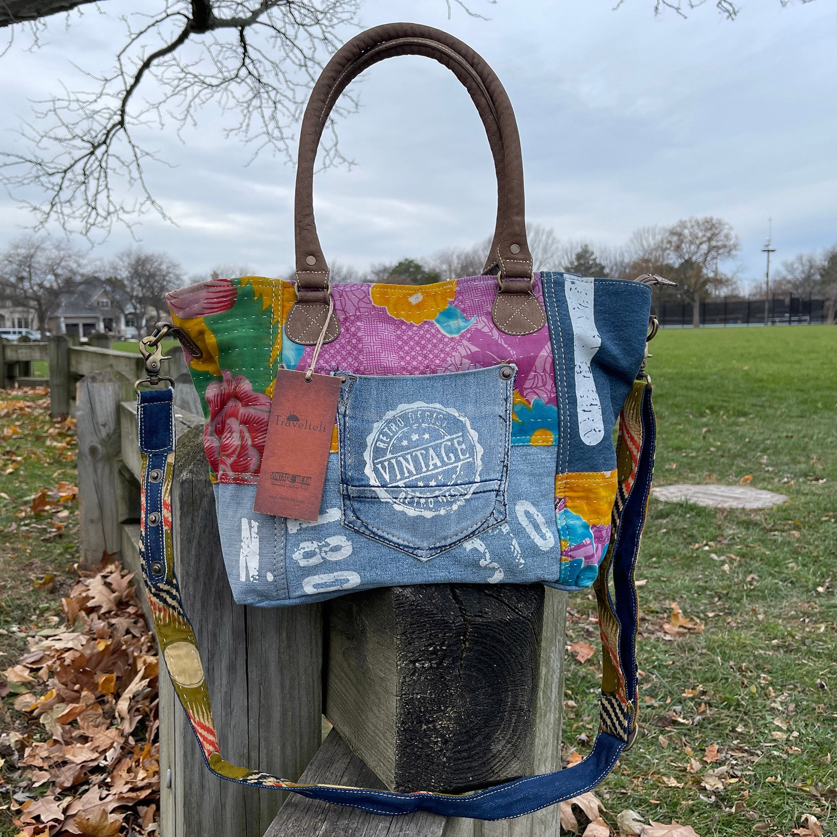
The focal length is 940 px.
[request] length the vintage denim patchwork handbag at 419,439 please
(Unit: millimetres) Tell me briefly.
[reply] Best guess, 660 millimetres.
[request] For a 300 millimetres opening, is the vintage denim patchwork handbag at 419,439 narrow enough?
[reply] no
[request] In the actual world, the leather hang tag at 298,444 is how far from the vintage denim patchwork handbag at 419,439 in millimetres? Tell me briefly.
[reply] That's roughly 99 millimetres.
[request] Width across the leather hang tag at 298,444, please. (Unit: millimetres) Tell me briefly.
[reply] Best guess: 51 millimetres.
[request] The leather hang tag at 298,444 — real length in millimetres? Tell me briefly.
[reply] 116 millimetres.
